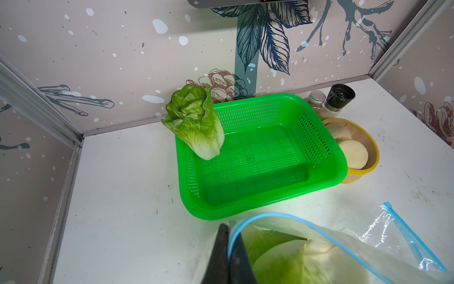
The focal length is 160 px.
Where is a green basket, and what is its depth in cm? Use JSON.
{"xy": [270, 196], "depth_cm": 32.1}
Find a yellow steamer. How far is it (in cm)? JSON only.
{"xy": [373, 157], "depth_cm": 41.0}
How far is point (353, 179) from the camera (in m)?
0.419
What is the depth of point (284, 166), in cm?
45.6
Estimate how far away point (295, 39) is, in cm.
52.8
